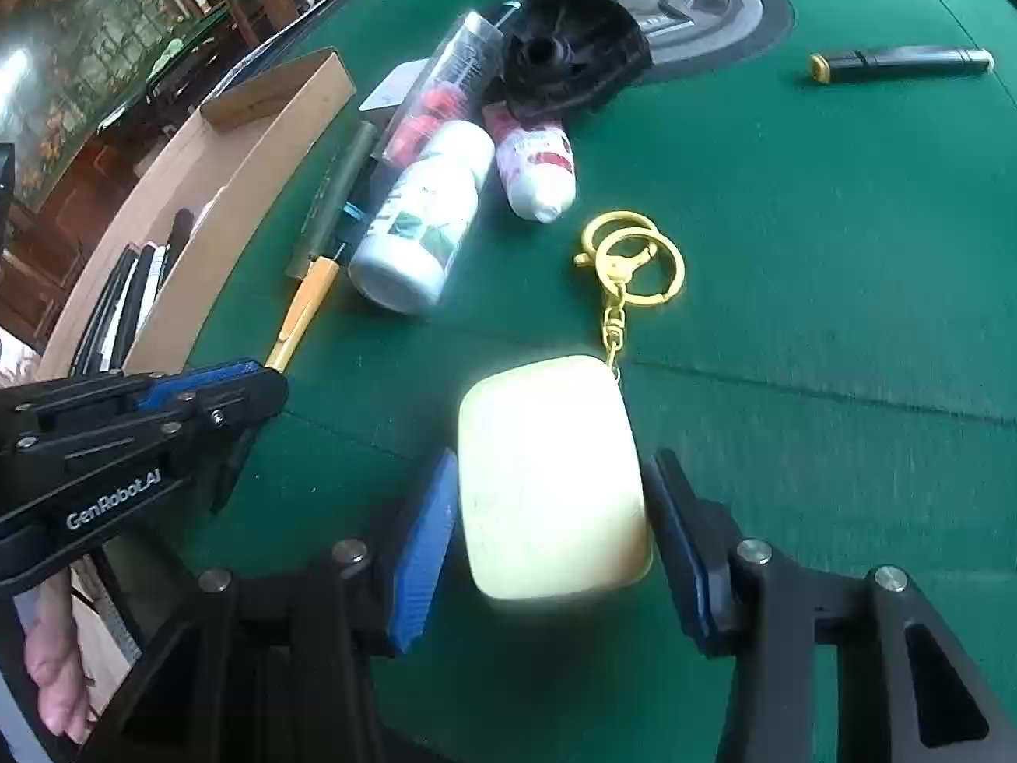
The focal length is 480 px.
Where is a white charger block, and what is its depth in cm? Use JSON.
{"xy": [554, 518], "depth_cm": 9.7}
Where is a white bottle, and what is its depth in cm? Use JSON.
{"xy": [407, 251], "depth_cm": 13.9}
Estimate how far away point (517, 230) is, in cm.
17.1
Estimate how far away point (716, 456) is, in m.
0.116
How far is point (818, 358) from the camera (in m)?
0.120
